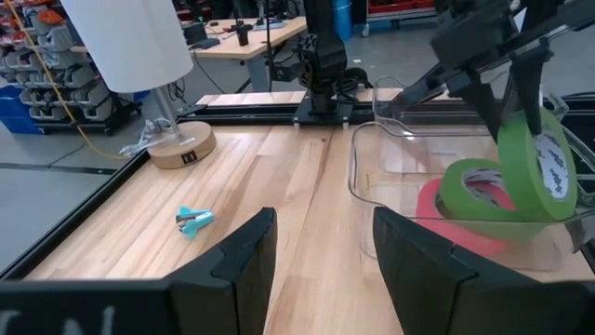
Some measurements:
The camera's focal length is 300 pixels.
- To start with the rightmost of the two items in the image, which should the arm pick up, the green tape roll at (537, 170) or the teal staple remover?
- the green tape roll
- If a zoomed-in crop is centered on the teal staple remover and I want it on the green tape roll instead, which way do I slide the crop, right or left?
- right
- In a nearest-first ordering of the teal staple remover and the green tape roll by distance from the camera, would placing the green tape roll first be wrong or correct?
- correct
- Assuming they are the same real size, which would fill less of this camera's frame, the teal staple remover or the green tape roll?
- the teal staple remover
